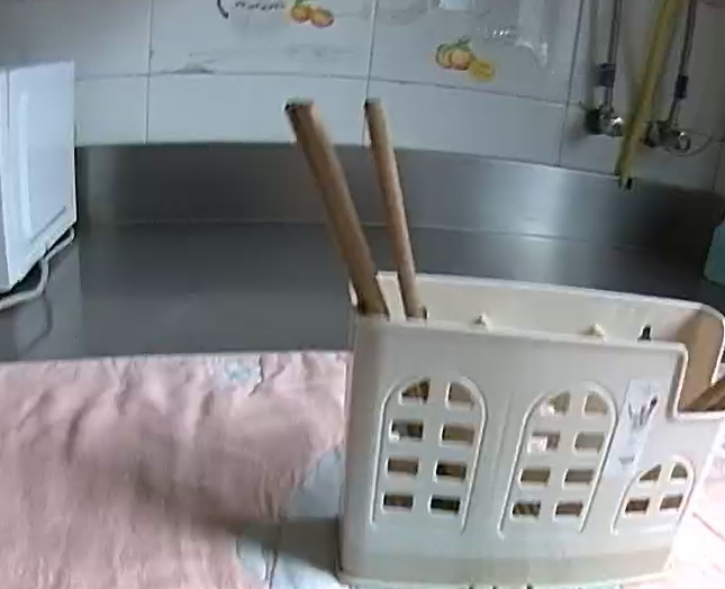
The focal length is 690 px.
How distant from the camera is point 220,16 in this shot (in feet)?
3.171

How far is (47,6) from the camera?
90.6 centimetres

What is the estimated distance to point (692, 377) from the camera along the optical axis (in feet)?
1.111

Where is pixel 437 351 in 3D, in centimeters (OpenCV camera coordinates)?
(3.0, 2.3, 28.0)

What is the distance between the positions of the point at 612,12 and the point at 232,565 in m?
1.055

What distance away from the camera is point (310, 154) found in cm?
23.9

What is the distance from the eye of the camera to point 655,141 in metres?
1.110

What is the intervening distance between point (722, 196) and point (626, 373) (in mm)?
1031

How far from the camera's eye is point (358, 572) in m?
0.325

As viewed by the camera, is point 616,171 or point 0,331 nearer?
point 0,331

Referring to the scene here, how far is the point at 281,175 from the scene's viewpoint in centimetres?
104.5

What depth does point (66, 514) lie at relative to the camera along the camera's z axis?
352mm

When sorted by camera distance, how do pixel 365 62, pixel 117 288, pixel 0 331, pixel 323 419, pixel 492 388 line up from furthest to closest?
pixel 365 62 → pixel 117 288 → pixel 0 331 → pixel 323 419 → pixel 492 388

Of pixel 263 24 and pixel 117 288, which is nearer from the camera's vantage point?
pixel 117 288

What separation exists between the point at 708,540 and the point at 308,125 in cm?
34.2

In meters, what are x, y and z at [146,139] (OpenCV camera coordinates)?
(-0.323, -0.246, 1.008)

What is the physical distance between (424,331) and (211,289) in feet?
1.665

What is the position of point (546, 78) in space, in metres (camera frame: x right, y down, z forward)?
(0.293, -0.365, 1.074)

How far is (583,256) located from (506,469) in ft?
2.675

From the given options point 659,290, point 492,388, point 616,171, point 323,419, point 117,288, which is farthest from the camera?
point 616,171

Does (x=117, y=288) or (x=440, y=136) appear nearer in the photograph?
(x=117, y=288)

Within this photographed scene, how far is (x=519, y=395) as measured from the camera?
0.286m

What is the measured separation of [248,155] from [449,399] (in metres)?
0.810
